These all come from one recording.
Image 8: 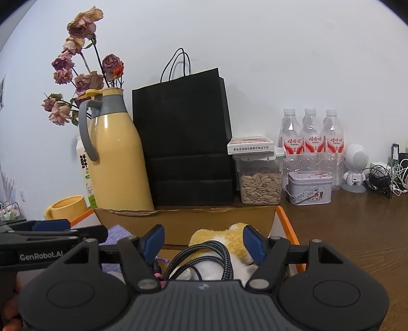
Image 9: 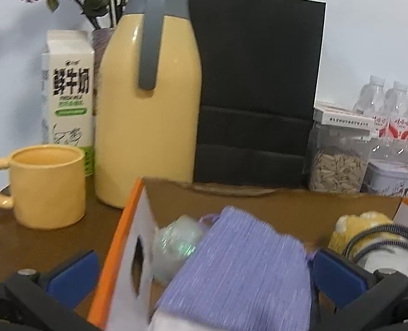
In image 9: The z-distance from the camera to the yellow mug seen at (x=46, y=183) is 33.9 cm.
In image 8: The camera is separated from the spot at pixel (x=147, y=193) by 42.9 cm.
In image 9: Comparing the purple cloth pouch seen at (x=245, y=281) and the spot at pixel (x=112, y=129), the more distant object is the spot at pixel (x=112, y=129).
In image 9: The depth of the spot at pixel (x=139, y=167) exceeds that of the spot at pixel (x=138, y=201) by 10.8 cm.
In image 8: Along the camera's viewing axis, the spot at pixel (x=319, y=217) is 32.9 cm out.
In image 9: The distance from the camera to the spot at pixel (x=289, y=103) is 53.3 cm.
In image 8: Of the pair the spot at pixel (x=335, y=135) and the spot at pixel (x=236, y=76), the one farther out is the spot at pixel (x=236, y=76).
